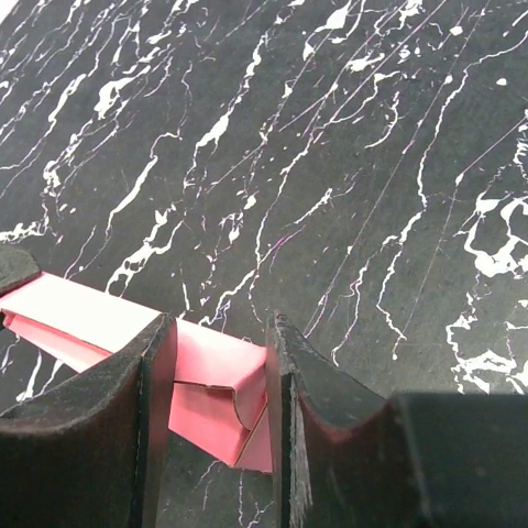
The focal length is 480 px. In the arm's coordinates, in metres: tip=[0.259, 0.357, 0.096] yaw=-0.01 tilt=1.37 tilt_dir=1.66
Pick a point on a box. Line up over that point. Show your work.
Box: at (218, 380)
Where the gripper would land: (230, 332)
Gap right in the image ≈ -0.001 m
Gap up in the image ≈ -0.017 m
Image right, in the arm's axes = (cos(yaw), sin(yaw)) = (cos(-0.01), sin(-0.01)) = (1.000, -0.010)
Image up, in the arm's axes = (-sin(yaw), cos(yaw)) = (0.010, 1.000)
Move = gap right · image right + gap up · image up = -0.001 · (1.000, -0.010) + (-0.017) · (0.010, 1.000) = (-0.001, -0.017) m
Target = tip + move = (0.259, 0.357) + (-0.001, -0.017) = (0.258, 0.340) m
Distance to move = √((-0.001)² + (-0.017)²) = 0.017 m
Already lined up (within 0.02 m)? 0.017 < 0.02, so yes
